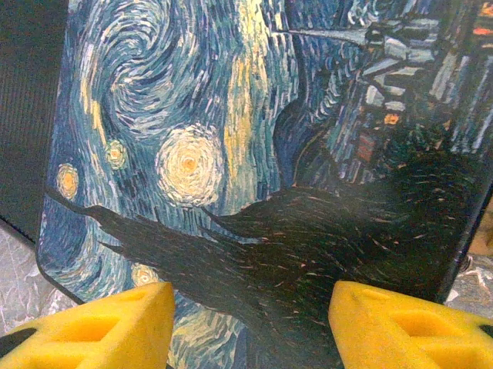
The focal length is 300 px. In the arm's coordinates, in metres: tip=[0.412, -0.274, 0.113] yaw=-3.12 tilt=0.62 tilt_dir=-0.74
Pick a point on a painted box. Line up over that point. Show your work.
Painted box: at (192, 153)
Spot straight below the gripper: (273, 283)
Error right in the image: about -0.032 m
Error up in the image: about 0.047 m
Image right, in the arm's axes = (cos(yaw), sin(yaw)) = (cos(-3.12), sin(-3.12)) = (-1.000, -0.022)
Image up, in the arm's axes = (-sin(yaw), cos(yaw)) = (0.022, -1.000)
Move = error right * image right + error up * image up = -0.032 * (-1.000, -0.022) + 0.047 * (0.022, -1.000) = (0.033, -0.046) m
Goal = tip + move = (0.412, -0.274) + (0.033, -0.046) = (0.445, -0.320) m
Length of the move = sqrt(0.033^2 + (-0.046)^2) = 0.057 m
Lined up to begin with (within 0.02 m)? 0.057 >= 0.02, so no
